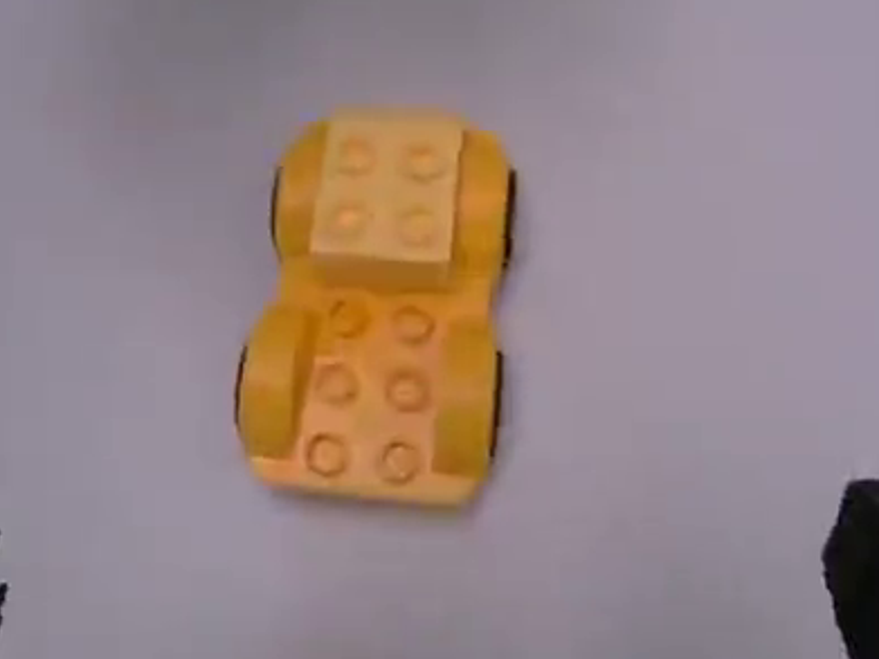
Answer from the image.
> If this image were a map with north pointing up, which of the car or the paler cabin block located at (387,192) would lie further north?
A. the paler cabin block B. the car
A. the paler cabin block
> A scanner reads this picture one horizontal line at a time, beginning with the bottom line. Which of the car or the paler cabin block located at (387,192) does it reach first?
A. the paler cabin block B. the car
B. the car
